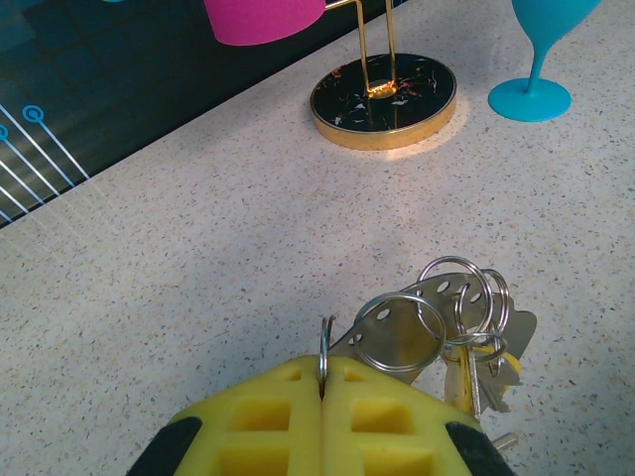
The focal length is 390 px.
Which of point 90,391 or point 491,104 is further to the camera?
point 491,104

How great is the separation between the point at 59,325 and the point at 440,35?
1.773 feet

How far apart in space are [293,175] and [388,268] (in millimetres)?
146

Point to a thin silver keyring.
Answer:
[323, 342]

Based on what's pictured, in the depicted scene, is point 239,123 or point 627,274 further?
point 239,123

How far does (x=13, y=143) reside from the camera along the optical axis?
1.287ft

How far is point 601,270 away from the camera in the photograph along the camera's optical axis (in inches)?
10.30

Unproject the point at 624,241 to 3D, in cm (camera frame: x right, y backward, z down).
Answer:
(21.8, -27.2, 0.3)

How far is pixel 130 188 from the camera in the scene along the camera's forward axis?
0.421 meters

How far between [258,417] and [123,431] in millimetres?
237

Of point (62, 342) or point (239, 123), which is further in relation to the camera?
point (239, 123)

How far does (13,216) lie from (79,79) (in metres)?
0.172

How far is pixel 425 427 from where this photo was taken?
0.062 m

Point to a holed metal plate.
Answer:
(437,297)

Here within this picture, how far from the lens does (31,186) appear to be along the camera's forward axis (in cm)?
42.4

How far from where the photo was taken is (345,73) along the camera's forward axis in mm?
444

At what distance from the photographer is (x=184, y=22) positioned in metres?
0.430

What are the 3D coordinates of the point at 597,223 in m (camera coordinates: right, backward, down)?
(0.209, -0.285, -0.010)

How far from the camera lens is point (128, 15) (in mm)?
395
